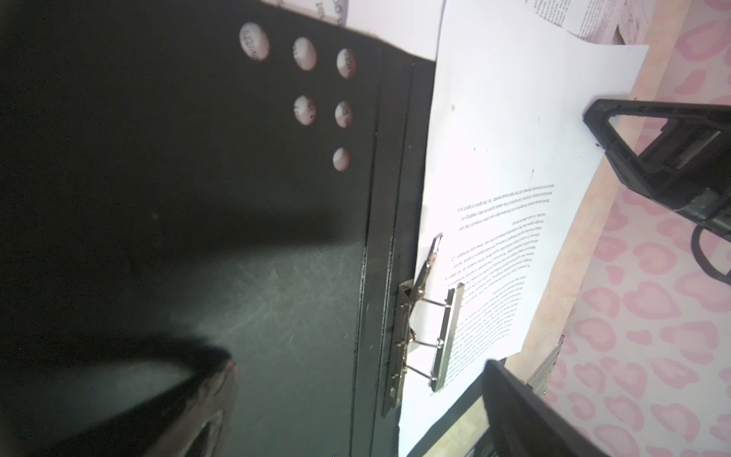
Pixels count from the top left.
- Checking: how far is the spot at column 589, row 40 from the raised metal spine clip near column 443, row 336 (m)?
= 0.228
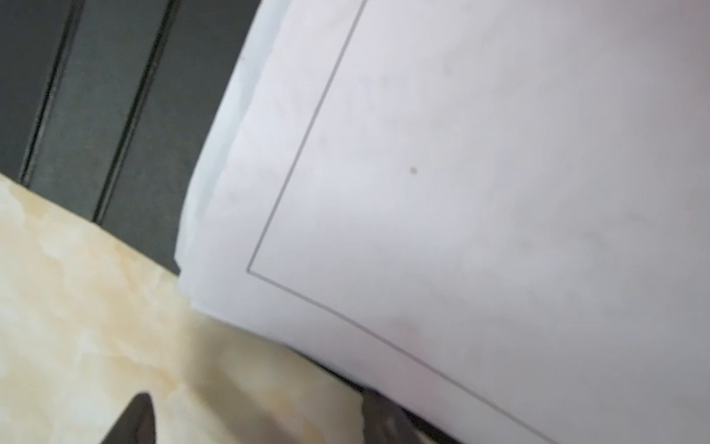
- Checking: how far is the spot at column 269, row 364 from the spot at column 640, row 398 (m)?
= 0.069
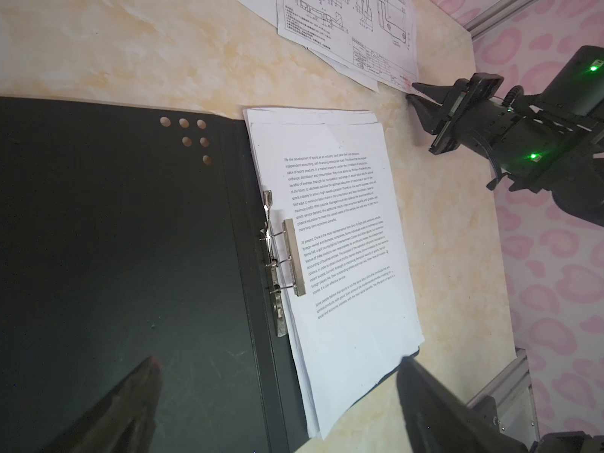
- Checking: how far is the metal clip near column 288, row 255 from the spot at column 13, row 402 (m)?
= 0.201
